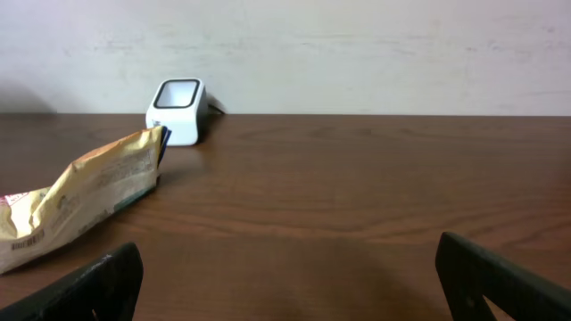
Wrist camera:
If the barcode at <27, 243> slid a bit leftward in the camera's view, would the room between it and the gripper become larger or smaller?
Larger.

Sorting the image centre and the packet at <48, 214> by x descending, which comes first, the object or the centre?
The centre.

After a vertical flip of this frame, where would the packet at <48, 214> appear: right or left?
Left.

Holding the gripper still, which way must the barcode be shifted, left or right as the camera sees it, to end up at the gripper?
Right.

